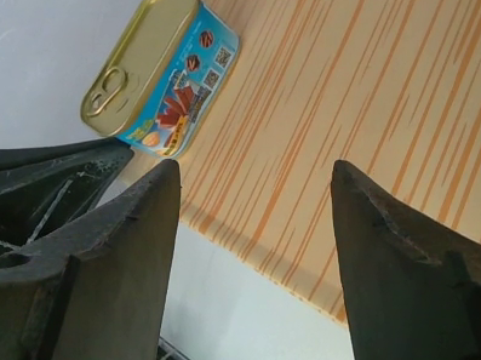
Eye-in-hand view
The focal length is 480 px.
[request] Hey, can you tell me if the tin at pixel [161, 78] is wider than 4 centimetres? (yes/no)
[reply] yes
[request] which way must the tin at pixel [161, 78] travel sideways to end up centred in the photo?
[reply] right
